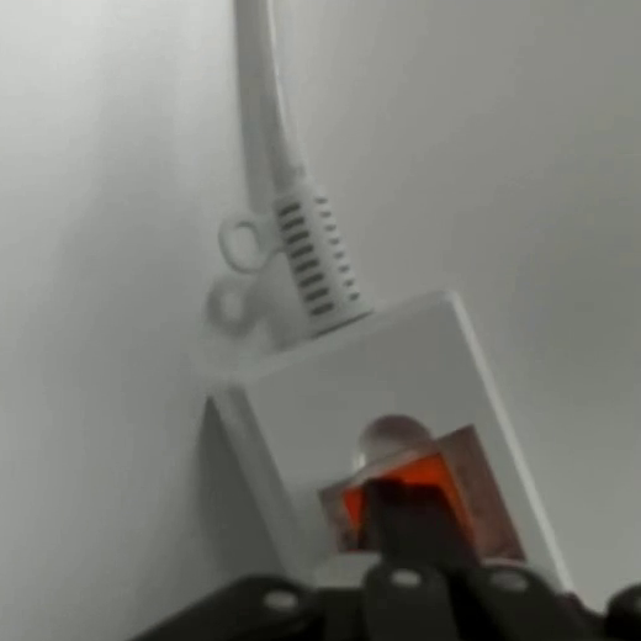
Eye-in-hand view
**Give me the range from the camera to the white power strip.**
6.8 inches.

